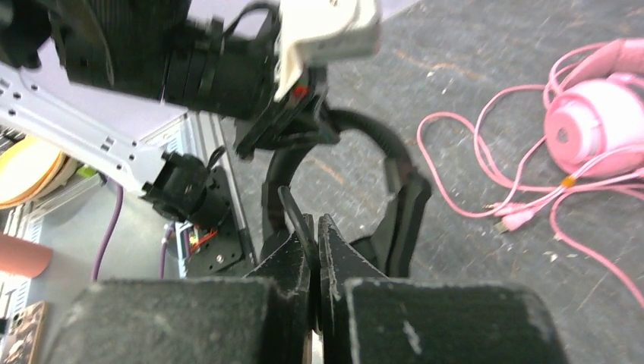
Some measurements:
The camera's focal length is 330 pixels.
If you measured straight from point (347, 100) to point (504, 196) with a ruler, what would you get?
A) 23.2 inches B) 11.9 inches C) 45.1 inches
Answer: B)
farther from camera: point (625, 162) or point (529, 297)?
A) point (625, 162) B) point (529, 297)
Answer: A)
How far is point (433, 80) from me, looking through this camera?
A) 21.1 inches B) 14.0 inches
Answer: A)
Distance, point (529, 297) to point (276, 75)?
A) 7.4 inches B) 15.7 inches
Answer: A)
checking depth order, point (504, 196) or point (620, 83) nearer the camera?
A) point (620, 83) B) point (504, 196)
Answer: A)
